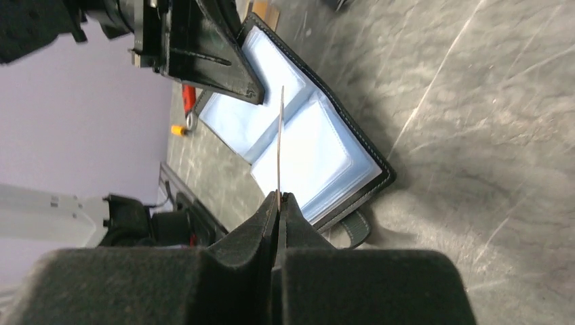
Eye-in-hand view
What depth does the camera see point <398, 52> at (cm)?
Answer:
Its depth is about 19.5 cm.
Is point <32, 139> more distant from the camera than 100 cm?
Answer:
No
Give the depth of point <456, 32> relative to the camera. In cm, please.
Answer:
It's about 16.5 cm away.
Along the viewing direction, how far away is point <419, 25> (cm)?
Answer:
18.4 cm, roughly.
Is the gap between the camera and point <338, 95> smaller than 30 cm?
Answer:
Yes
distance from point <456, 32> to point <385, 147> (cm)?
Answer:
That's roughly 7.9 cm.
